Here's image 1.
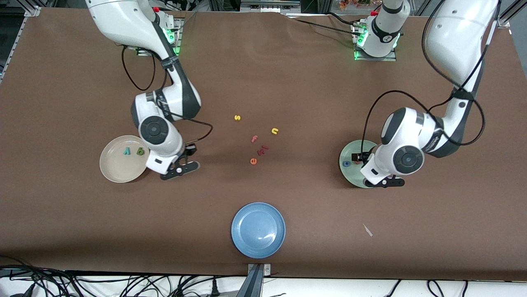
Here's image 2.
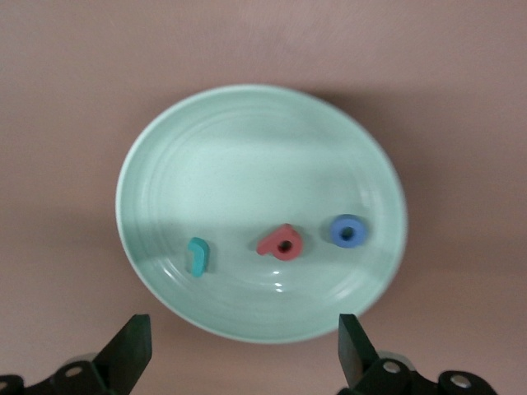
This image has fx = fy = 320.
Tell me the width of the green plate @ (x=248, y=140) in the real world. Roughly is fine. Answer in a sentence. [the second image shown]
I'd say 193 millimeters.

